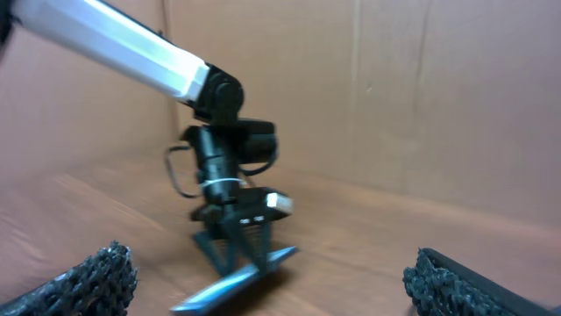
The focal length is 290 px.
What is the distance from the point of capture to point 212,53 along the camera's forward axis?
90.0 centimetres

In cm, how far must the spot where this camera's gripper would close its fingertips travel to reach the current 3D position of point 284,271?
33.8

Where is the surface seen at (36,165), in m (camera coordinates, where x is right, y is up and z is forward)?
(-0.720, -0.026, 0.838)

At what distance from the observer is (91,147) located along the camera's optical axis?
37.31 inches

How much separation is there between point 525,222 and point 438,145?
0.194 meters

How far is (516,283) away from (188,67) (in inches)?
19.53

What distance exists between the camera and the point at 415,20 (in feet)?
1.767

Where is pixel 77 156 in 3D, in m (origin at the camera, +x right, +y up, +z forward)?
(-0.654, 0.000, 0.920)

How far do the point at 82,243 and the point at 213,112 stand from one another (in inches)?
14.23

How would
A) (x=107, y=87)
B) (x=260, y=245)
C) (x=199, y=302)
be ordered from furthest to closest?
1. (x=107, y=87)
2. (x=260, y=245)
3. (x=199, y=302)

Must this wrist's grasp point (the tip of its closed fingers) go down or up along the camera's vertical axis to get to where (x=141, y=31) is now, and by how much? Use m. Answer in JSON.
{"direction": "up", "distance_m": 0.171}

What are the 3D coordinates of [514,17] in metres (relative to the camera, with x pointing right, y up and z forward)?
(0.381, 0.223, 0.454)

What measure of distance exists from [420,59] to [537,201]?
0.323 meters

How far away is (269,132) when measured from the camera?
43.4 cm

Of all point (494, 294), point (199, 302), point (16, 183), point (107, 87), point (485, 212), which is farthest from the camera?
point (107, 87)

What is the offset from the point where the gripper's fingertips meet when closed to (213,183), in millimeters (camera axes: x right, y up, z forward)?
(-82, 1, 270)

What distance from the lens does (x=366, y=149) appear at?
2.157 feet

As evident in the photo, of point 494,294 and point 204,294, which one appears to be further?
point 204,294

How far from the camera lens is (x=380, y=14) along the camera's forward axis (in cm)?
57.3

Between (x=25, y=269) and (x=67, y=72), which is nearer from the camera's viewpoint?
(x=25, y=269)

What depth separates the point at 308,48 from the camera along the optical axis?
0.690 m

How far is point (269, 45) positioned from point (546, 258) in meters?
0.700

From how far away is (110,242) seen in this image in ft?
1.629

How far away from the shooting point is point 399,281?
378 mm

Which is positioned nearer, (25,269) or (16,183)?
(25,269)

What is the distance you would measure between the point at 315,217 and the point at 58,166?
0.832 metres

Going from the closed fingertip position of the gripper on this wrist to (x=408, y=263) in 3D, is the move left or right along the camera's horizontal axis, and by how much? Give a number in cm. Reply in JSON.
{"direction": "right", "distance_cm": 19.0}
